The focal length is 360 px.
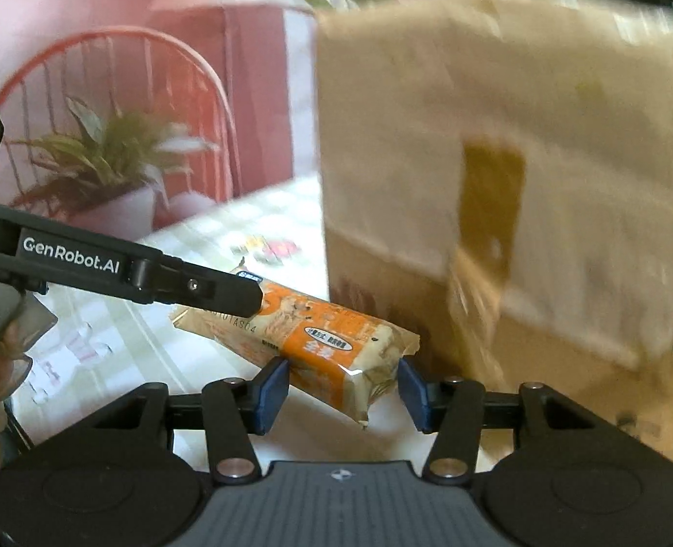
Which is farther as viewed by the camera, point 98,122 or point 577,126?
point 98,122

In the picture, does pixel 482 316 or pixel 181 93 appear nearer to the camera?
pixel 482 316

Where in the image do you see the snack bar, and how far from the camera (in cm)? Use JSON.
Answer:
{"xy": [325, 342], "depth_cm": 14.4}

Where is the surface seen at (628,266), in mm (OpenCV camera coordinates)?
(108, -2, 102)

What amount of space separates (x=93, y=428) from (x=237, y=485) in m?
0.036

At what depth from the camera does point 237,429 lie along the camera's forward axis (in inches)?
2.74

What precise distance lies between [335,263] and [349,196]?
0.186 ft

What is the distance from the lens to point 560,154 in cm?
10.8

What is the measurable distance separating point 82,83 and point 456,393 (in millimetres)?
532

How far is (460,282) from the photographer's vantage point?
0.169 m

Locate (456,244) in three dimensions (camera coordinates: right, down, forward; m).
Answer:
(0.056, -0.014, 0.163)

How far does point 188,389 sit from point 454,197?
21.2cm

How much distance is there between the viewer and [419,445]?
0.189m

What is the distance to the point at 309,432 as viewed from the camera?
204mm

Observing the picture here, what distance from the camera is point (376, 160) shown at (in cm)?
18.0

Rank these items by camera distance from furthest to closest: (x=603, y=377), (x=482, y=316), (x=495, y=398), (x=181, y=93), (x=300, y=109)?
(x=300, y=109) > (x=181, y=93) > (x=482, y=316) > (x=603, y=377) > (x=495, y=398)

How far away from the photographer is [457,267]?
16.7 centimetres

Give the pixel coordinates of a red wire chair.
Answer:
(116, 80)

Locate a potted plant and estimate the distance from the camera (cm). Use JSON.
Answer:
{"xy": [106, 172], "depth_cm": 42.4}

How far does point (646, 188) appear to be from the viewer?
8.7cm
